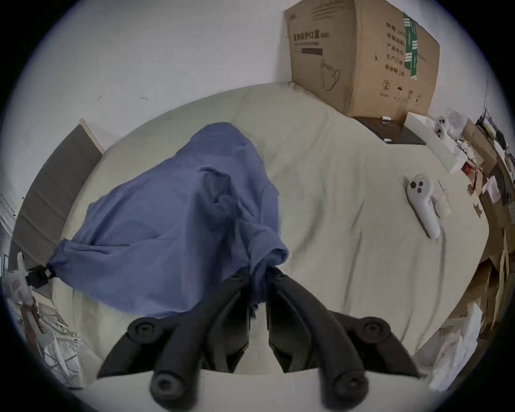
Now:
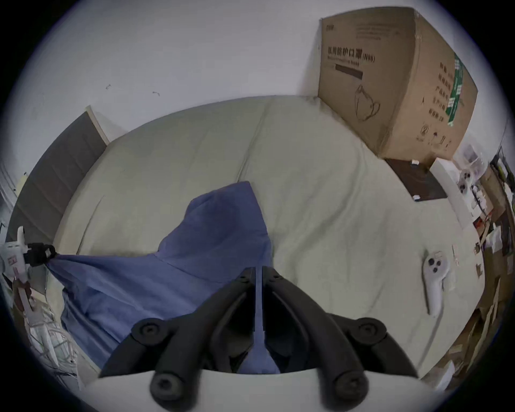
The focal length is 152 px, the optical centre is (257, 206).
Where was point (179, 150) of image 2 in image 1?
[171, 137]
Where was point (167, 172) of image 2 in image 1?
[163, 153]
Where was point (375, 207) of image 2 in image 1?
[344, 146]
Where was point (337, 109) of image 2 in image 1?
[309, 87]
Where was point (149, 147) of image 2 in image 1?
[144, 142]
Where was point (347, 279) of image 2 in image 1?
[324, 197]
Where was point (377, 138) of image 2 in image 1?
[343, 99]
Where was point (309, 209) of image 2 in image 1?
[282, 152]
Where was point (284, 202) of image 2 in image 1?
[260, 151]
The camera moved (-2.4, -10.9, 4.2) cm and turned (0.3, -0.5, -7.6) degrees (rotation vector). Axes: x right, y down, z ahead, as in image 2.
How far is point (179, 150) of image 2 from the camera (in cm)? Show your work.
Match in image 1: (171, 137)
Lens distortion: too large to triangulate
Estimated depth ≈ 42.0 cm
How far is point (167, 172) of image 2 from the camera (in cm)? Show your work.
Match in image 1: (163, 153)
Lens distortion: too large to triangulate
Estimated depth ≈ 36.1 cm
